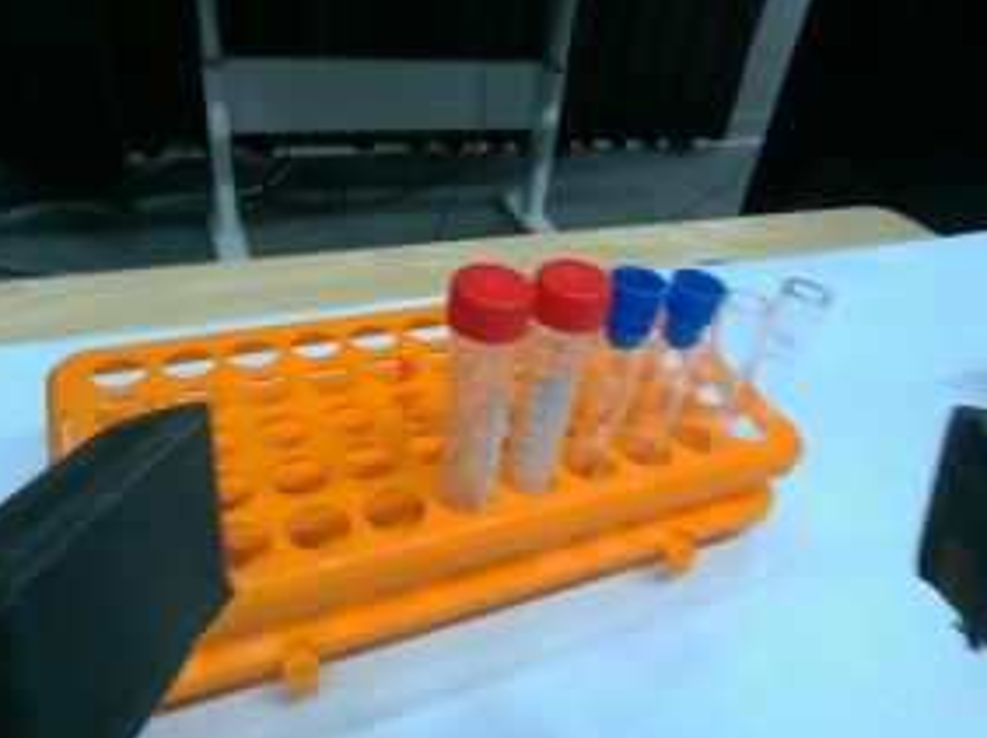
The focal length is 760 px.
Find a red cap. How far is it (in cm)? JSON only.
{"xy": [488, 313], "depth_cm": 17.9}
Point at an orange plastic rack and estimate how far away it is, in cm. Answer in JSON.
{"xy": [362, 564], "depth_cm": 21.2}
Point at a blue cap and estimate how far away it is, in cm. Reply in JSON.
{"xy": [638, 281], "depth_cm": 21.4}
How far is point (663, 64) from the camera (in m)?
2.33
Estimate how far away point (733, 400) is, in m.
0.26
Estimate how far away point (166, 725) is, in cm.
21.4
